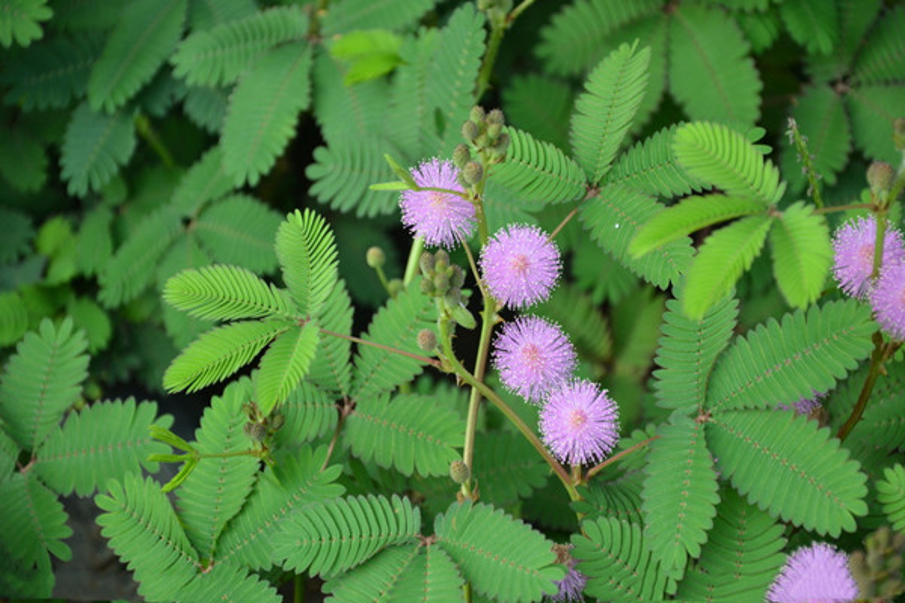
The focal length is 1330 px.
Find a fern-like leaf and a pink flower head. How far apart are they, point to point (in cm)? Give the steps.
Fern-like leaf: pixel (217, 472), depth ≈ 32.1 cm
Pink flower head: pixel (438, 205), depth ≈ 29.5 cm
Difference across the image ≈ 8.2 cm
Depth difference = 32.1 − 29.5 = 2.6 cm
Distance = √(difference across the image² + depth difference²) = √(8.2² + 2.6²) = 8.6 cm
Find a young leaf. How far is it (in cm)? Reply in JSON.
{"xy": [789, 468], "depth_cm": 28.8}
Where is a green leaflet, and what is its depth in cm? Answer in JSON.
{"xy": [792, 358], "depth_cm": 29.6}
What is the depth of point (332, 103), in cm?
42.2
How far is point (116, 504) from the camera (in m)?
0.315
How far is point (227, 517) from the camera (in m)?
0.317
